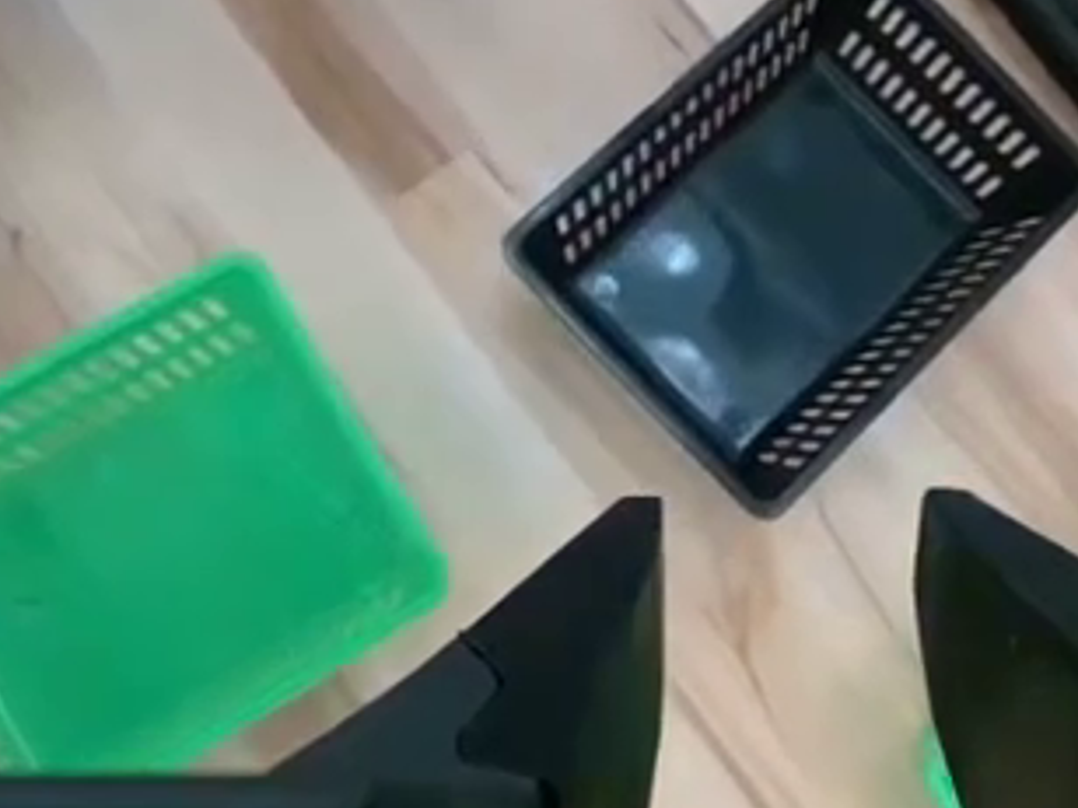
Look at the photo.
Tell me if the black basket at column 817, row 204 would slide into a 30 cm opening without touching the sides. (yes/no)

Yes.

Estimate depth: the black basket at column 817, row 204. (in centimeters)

Depth: 40.7 cm.

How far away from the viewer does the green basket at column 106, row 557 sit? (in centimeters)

It's 35.7 cm away.

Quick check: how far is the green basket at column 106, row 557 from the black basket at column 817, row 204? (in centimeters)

I get 26.3 cm.

